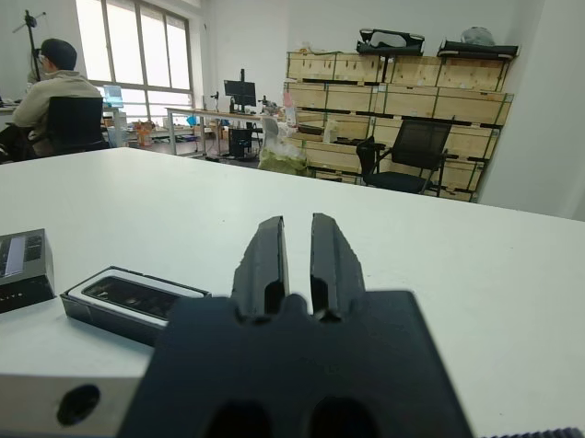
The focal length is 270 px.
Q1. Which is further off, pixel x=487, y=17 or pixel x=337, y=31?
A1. Pixel x=337, y=31

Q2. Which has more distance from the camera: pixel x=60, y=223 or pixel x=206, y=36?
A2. Pixel x=206, y=36

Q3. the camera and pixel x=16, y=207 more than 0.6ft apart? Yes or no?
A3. Yes

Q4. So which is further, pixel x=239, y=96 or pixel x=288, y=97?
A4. Pixel x=239, y=96

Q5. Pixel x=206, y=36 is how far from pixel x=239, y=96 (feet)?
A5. 4.6ft

